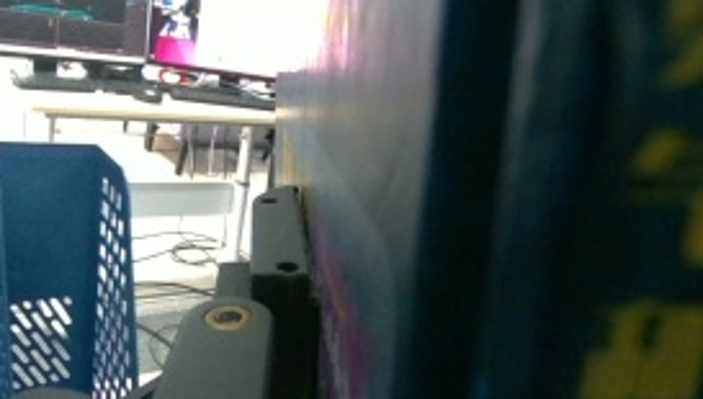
Which lies at the greater depth: the spot at pixel 52,186 or the spot at pixel 168,194? Answer in JSON.
Answer: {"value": "spot at pixel 168,194"}
Estimate the camera's range to the spot at pixel 32,39. (Unit: feet) Answer in JSON.
Answer: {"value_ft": 5.3}
Answer this for the image: the spot at pixel 225,160 closer to the camera than the spot at pixel 168,323? Answer in JSON.
Answer: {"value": false}
